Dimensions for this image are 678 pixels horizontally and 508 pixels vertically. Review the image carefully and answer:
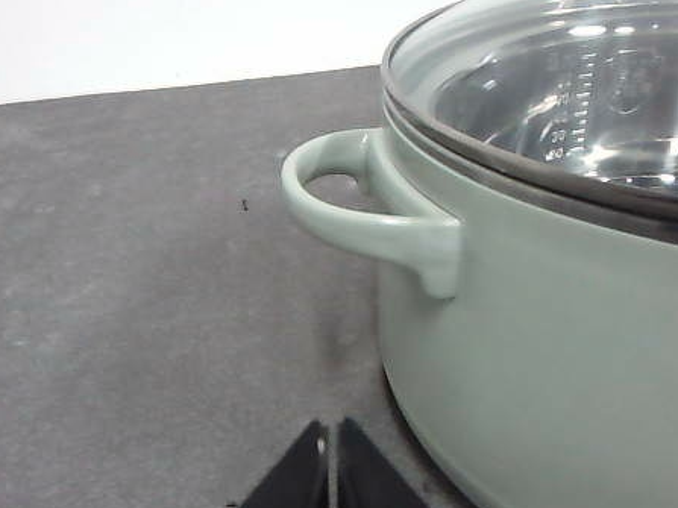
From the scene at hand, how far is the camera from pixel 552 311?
0.536 feet

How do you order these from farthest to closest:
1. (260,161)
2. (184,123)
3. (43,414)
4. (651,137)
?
1. (184,123)
2. (260,161)
3. (651,137)
4. (43,414)

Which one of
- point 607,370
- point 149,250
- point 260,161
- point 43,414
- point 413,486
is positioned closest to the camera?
point 607,370

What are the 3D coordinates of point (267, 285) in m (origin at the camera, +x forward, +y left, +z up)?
(0.385, 0.040, -0.018)

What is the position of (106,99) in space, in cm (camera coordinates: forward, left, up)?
(71.0, 23.6, 15.8)

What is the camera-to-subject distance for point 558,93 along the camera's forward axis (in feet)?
1.041

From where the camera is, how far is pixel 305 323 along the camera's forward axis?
352 millimetres

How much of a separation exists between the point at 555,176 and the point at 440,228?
0.038 meters

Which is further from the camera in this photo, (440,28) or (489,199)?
(440,28)

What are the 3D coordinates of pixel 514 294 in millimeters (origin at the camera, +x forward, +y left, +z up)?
(171, -44, -10)

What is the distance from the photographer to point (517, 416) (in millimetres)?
187

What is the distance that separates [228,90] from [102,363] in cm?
42.7

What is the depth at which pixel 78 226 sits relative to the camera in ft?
1.529

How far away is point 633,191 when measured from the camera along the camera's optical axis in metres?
0.139

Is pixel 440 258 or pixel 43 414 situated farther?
pixel 43 414

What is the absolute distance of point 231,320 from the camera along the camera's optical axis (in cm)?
36.0

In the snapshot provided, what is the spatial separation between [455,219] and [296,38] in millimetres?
579

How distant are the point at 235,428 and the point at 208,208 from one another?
21.7cm

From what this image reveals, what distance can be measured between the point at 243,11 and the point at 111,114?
0.542ft

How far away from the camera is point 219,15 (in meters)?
0.692

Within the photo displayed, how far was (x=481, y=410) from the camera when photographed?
0.652ft

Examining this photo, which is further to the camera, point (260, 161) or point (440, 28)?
point (260, 161)

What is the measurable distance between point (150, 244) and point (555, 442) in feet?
1.035
